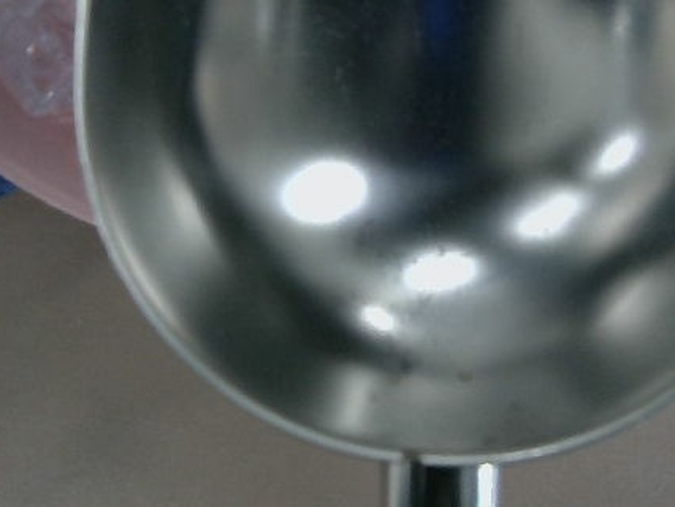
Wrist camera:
Of point (10, 476) and point (178, 95), the one farther from the camera is point (10, 476).
Measured from the camera, point (623, 268) is 11.7 cm away.
Along the camera's viewing axis, point (336, 94) is 12.0 cm out.
Point (100, 400) lies at roughly 27.4 cm from the camera.
